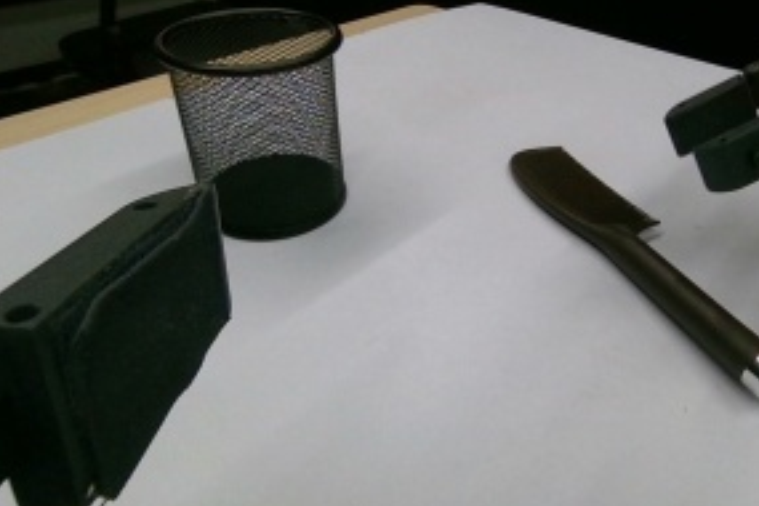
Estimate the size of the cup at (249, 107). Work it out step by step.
Real size ≈ 12.7 cm
Opposite edges: (248, 9), (252, 238)
Size in the image = √((252 - 248)² + (238 - 9)²) = 229 px
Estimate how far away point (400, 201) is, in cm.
34.8
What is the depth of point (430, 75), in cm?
50.6
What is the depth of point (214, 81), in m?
0.258
